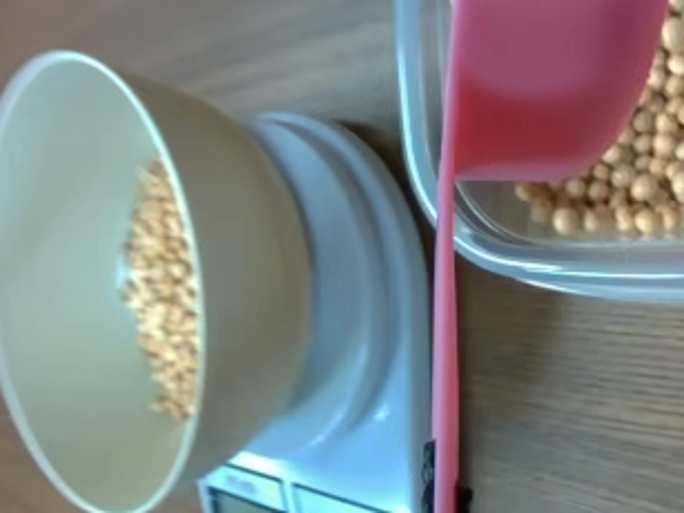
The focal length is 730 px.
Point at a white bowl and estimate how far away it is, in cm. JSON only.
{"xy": [85, 123], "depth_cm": 28.8}
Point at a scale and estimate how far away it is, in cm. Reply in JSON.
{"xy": [313, 496], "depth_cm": 31.5}
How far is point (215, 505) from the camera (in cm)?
37.2
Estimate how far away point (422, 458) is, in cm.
27.8
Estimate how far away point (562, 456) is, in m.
0.258
